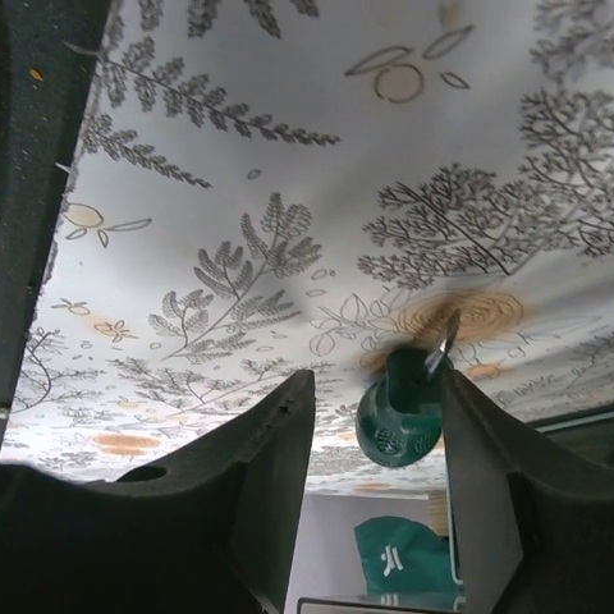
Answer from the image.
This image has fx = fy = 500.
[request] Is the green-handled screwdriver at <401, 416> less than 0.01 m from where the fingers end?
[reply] no
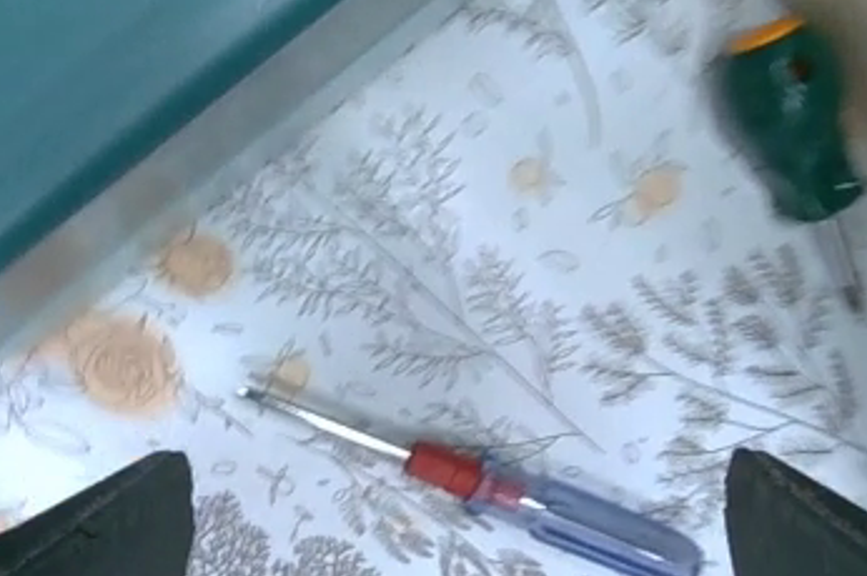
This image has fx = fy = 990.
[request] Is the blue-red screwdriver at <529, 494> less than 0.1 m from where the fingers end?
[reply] no
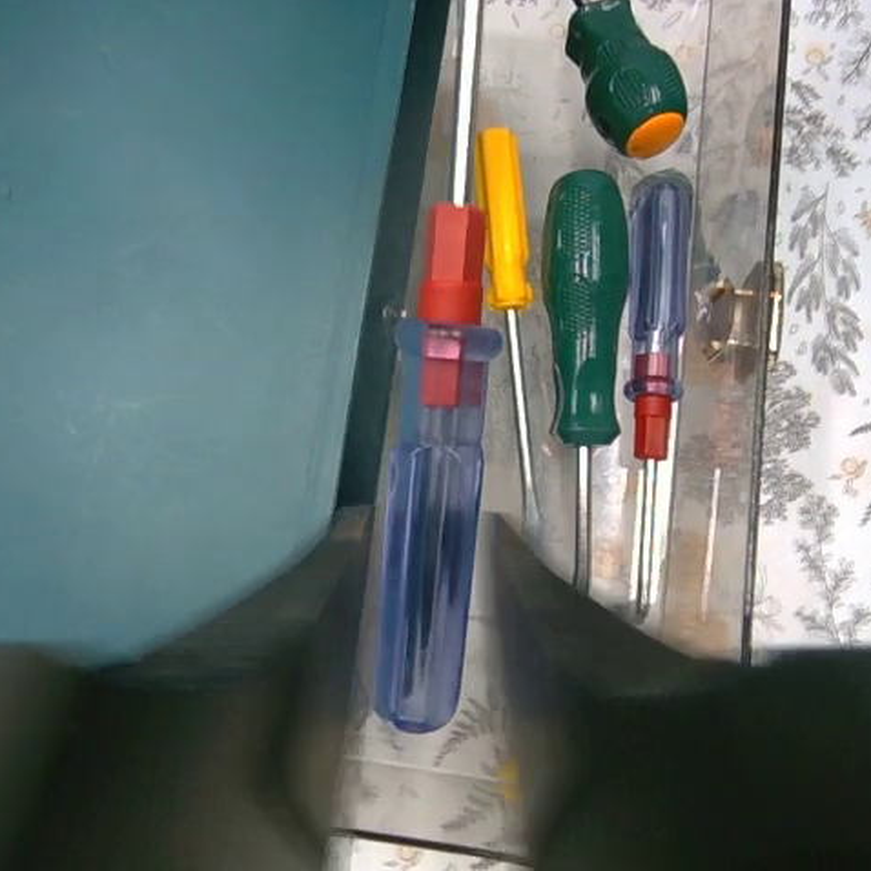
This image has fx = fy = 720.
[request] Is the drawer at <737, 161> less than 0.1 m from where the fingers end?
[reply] no
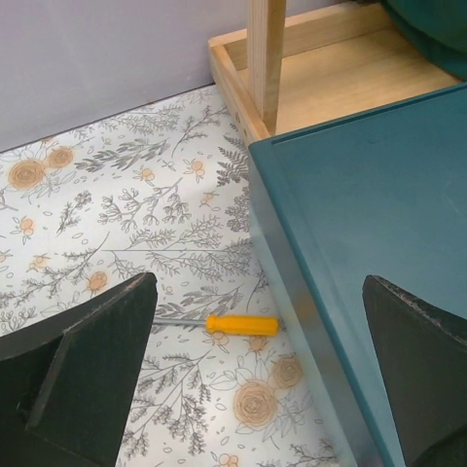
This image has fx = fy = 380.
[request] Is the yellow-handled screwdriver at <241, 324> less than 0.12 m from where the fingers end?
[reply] no
